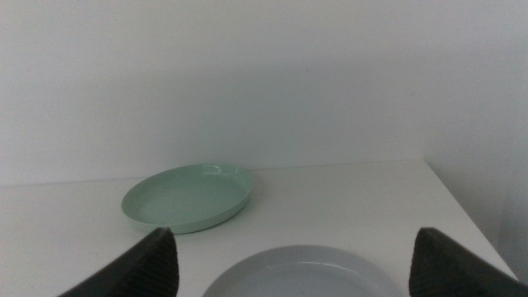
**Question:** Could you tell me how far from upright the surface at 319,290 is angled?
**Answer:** ~89 deg

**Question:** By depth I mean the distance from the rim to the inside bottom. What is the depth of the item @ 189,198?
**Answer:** ~14 mm

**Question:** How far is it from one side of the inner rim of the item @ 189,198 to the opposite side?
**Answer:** ~180 mm

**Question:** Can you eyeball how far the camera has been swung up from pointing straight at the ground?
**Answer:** ~69 deg

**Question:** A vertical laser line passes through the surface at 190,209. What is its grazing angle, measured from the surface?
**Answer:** ~89 deg

